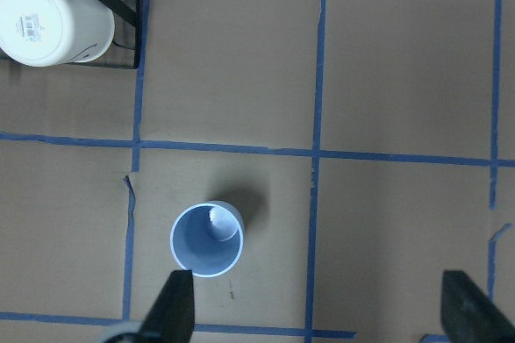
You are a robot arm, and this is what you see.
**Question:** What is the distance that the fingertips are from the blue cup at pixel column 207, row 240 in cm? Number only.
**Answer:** 38.1

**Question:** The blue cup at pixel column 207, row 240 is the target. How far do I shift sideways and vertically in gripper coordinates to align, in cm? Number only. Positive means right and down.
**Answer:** -10.9, 11.6

